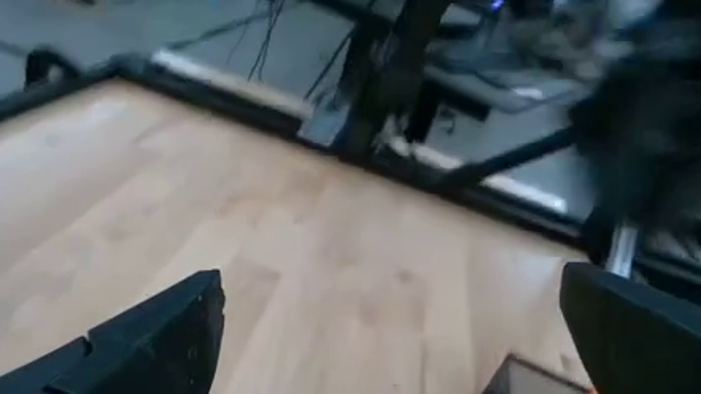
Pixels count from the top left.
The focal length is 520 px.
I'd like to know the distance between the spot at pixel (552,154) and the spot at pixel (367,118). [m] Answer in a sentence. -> Taking depth into account, the spot at pixel (552,154) and the spot at pixel (367,118) are 0.25m apart.
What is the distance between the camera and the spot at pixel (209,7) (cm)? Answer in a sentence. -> From the lens, the spot at pixel (209,7) is about 469cm away.
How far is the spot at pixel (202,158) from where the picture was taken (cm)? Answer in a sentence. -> The spot at pixel (202,158) lies at roughly 62cm from the camera.
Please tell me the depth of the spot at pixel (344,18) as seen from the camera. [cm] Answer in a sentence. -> The estimated depth of the spot at pixel (344,18) from the camera is 123cm.
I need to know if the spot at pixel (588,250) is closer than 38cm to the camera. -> No.
